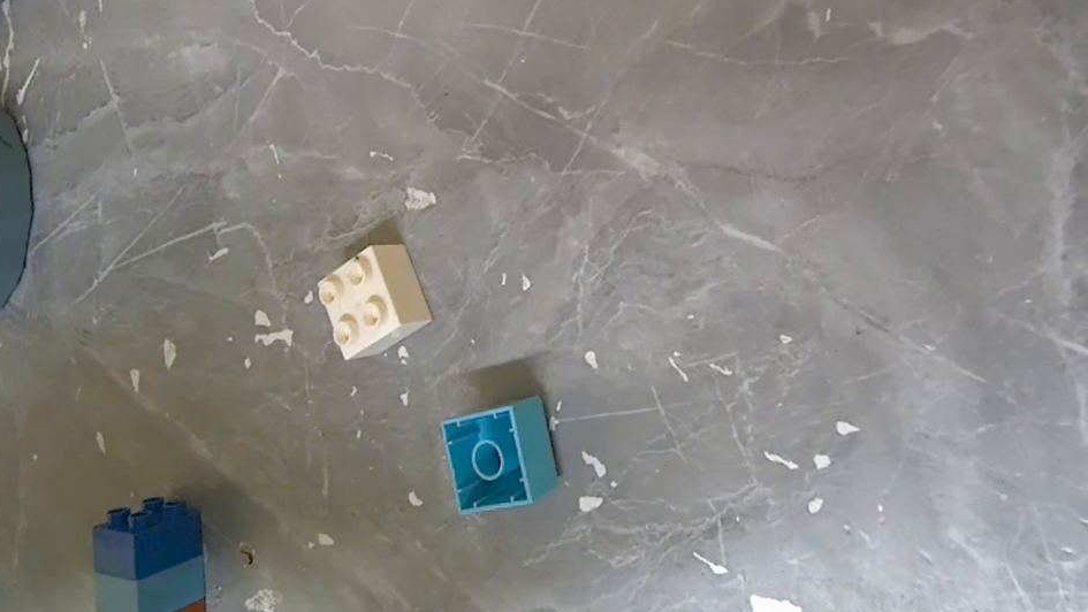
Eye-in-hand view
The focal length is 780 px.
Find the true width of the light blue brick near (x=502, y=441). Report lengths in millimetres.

38 millimetres

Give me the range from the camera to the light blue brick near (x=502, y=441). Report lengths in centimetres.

27.6 centimetres

